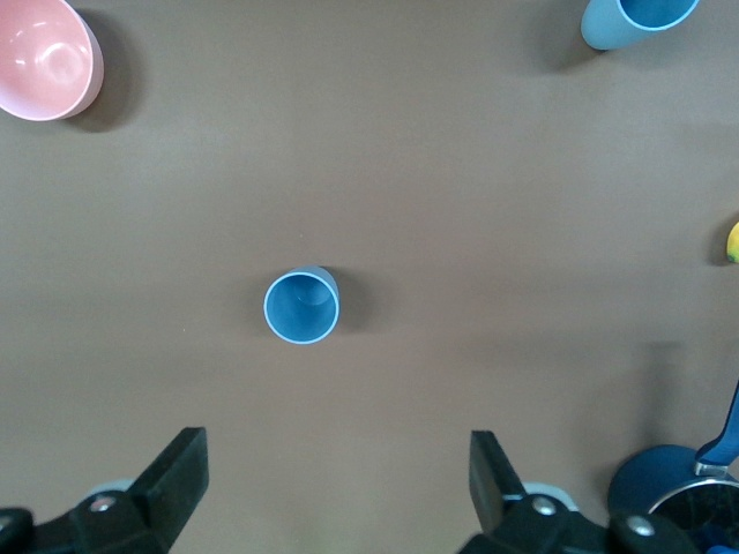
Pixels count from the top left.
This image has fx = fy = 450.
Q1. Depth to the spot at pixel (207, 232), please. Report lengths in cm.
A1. 56.2 centimetres

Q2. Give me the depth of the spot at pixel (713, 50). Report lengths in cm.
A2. 50.2 centimetres

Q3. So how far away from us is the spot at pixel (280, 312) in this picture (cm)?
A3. 50.9 centimetres

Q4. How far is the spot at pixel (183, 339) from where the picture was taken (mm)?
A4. 592 millimetres

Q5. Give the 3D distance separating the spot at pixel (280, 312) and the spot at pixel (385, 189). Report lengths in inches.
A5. 7.6 inches

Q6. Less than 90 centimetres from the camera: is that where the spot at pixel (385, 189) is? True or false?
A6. true

